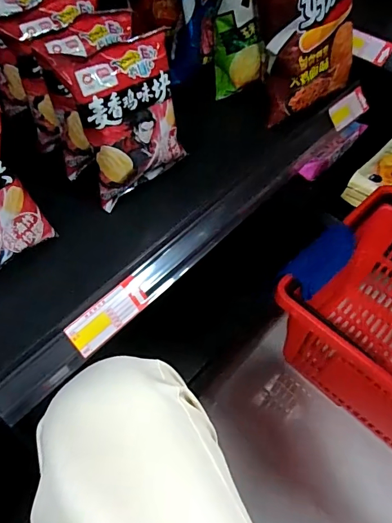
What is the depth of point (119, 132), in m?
0.464
